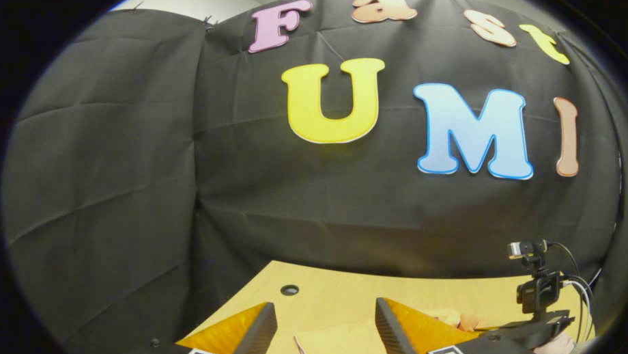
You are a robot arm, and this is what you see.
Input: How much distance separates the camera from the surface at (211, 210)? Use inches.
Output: The depth is 37.5 inches.
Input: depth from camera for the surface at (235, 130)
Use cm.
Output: Estimated at 93.6 centimeters.
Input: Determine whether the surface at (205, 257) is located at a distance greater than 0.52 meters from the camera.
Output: Yes.
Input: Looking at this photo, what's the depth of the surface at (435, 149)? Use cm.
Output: About 62.4 centimeters from the camera.
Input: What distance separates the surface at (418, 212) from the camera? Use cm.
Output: I'd say 63.3 centimeters.
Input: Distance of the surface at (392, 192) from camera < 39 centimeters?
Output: No.
